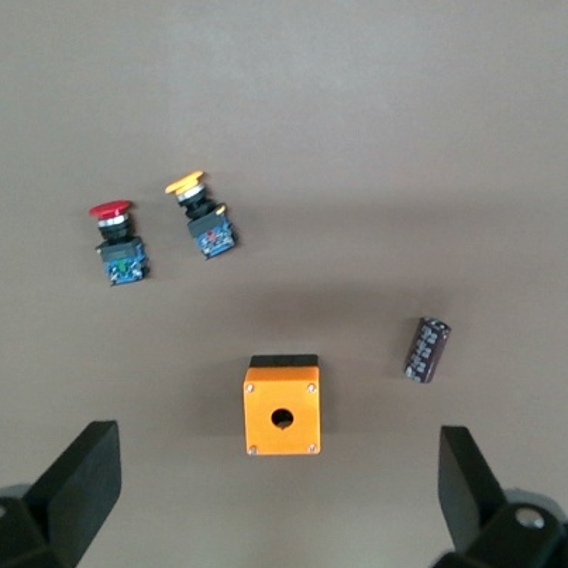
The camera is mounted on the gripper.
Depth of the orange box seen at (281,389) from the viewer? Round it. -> Approximately 52 cm.
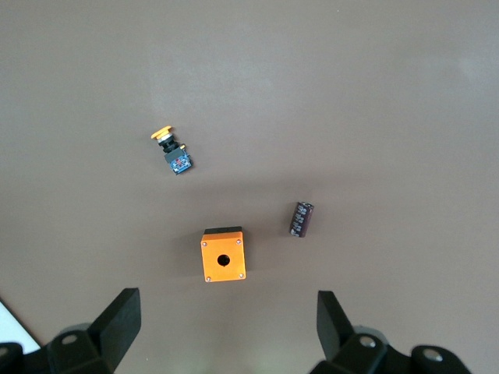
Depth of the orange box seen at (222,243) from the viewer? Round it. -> Approximately 52 cm.
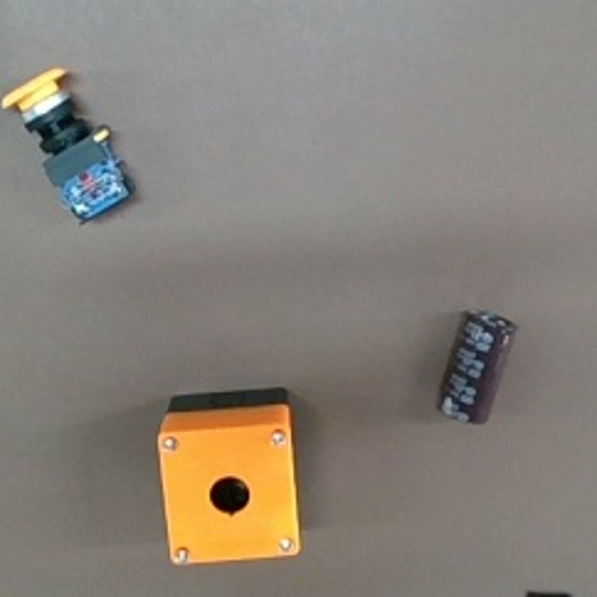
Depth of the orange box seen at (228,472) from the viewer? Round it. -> Approximately 52 cm.
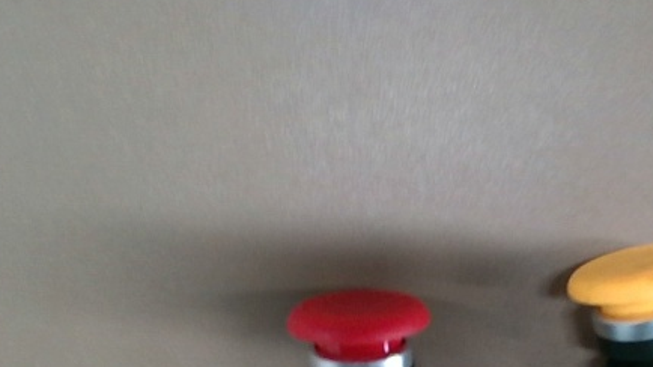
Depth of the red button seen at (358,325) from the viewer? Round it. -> Approximately 15 cm.
